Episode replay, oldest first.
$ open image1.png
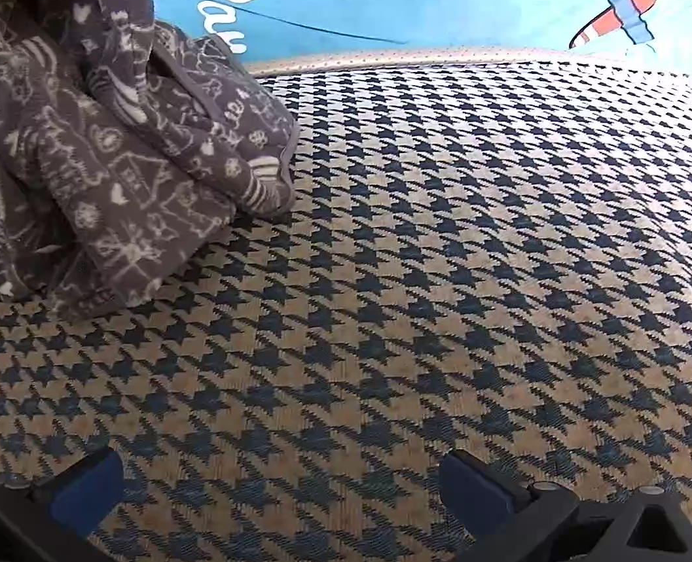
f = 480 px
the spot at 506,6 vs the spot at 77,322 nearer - The spot at 77,322.
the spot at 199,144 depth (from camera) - 0.242 m.
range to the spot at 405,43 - 0.494 m.
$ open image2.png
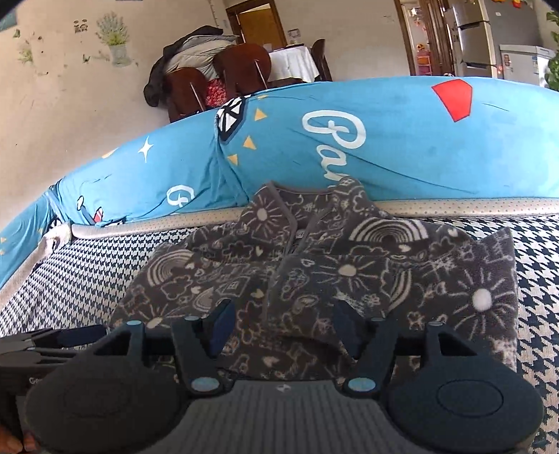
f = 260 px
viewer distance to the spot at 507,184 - 0.262 m.
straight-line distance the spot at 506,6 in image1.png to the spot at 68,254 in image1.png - 0.518 m.
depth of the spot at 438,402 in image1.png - 0.196 m.
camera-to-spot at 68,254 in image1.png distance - 0.215 m.
